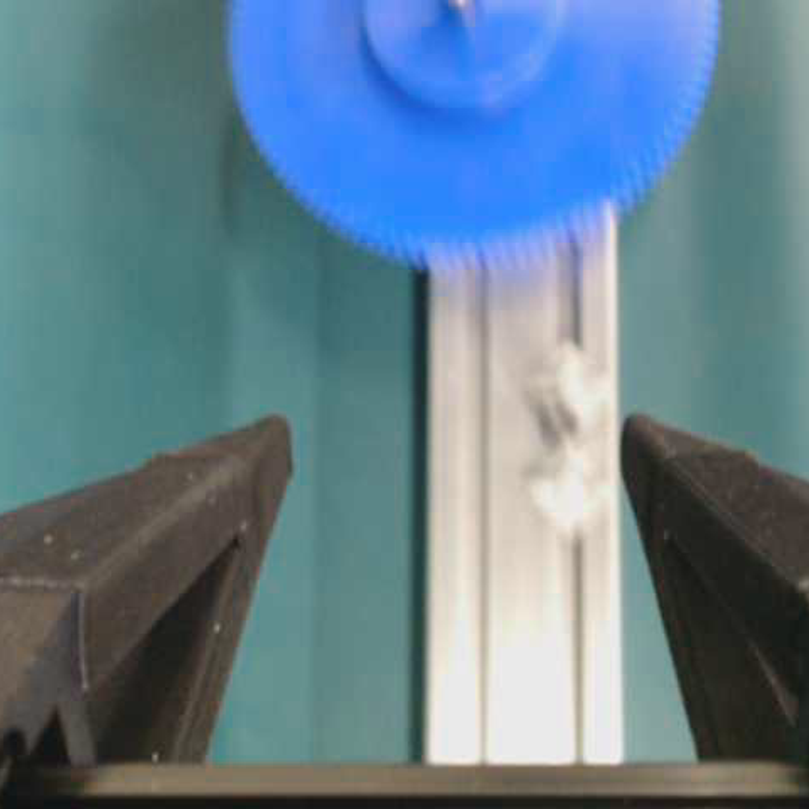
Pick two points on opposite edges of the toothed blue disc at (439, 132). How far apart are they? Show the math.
Real size ≈ 13.8 cm
Endpoints: (251, 132), (688, 132)
Size in the image = 688 - 251 = 437 px
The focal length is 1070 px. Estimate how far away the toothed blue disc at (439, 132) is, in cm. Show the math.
Distance = focal length × real size / size in the image = 1070 × 13.8 / 437 = 33.8 cm
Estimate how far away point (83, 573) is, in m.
0.104
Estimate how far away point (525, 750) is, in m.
0.339
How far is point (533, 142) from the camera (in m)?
0.331
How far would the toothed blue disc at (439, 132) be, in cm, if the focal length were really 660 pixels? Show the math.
Distance = focal length × real size / size in the image = 660 × 13.8 / 437 = 20.8 cm
